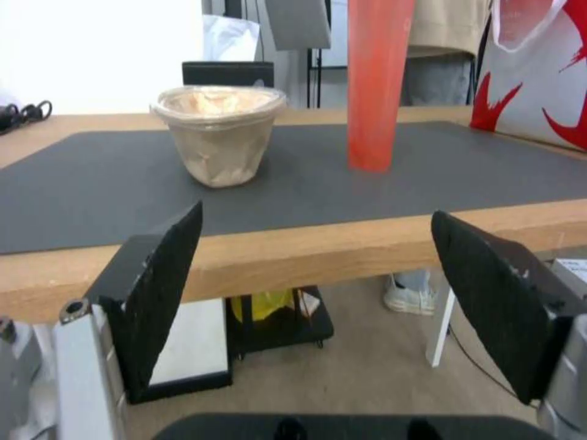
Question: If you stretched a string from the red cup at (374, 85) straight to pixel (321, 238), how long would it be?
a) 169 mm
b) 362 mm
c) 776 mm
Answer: a

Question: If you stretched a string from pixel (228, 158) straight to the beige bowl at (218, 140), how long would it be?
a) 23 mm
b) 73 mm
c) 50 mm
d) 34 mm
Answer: a

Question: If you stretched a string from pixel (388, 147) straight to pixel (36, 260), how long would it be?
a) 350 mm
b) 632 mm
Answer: a

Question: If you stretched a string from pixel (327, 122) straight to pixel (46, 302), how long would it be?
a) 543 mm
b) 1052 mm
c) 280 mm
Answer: a

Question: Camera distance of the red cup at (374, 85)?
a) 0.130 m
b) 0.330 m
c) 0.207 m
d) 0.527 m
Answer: b

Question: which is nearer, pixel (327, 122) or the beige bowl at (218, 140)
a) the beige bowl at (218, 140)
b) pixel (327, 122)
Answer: a

